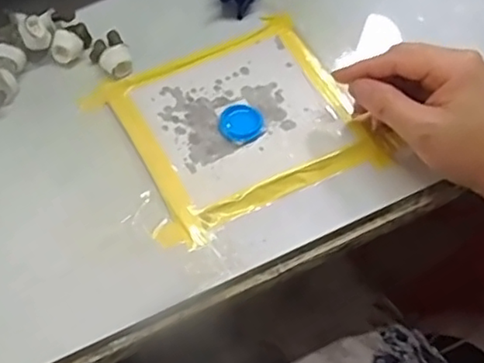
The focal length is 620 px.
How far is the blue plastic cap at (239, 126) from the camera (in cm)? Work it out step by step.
Opposite edges: (217, 124), (265, 124)
Physical span ≈ 3.2 cm
Span in the image = 265 − 217 = 48 px
Distance = focal length × physical span / span in the image = 620 × 3.2 / 48 = 41.3 cm
